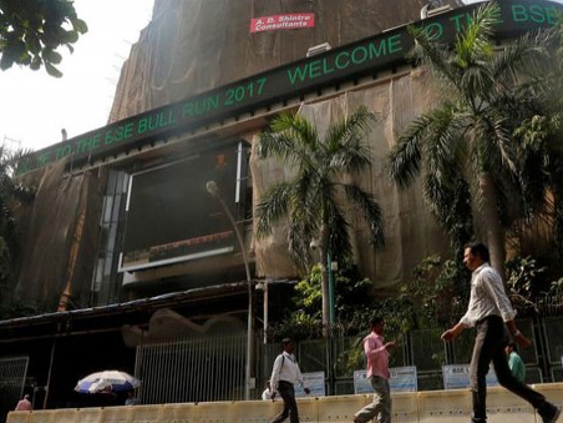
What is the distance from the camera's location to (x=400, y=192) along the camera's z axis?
1918 centimetres

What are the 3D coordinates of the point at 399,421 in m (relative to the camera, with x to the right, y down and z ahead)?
(1.93, 3.41, 9.73)

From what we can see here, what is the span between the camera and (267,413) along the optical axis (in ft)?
35.9

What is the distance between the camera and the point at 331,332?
15.4 meters

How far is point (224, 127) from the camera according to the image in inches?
1083

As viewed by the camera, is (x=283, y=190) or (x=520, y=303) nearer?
(x=520, y=303)

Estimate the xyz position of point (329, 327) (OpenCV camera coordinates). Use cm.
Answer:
(125, 297, 1544)

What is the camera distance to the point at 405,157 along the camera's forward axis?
1625 centimetres

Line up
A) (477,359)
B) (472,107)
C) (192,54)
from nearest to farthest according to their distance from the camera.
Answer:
(477,359), (472,107), (192,54)

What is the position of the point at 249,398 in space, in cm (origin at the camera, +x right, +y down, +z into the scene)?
(-81, 490, 1592)

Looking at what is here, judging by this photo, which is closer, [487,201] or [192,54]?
[487,201]

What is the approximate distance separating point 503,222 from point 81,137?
77.5ft

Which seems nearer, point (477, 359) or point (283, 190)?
point (477, 359)

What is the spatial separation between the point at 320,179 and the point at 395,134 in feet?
16.1

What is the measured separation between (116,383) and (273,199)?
23.6ft

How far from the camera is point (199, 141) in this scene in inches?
1120

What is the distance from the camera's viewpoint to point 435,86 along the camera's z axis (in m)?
17.6

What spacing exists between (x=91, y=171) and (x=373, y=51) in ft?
51.8

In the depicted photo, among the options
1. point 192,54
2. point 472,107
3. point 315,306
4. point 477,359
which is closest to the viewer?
point 477,359

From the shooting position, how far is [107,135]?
3154cm

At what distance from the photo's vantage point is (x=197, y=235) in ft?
89.1

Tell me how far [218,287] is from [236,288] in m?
0.53

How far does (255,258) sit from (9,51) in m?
17.5
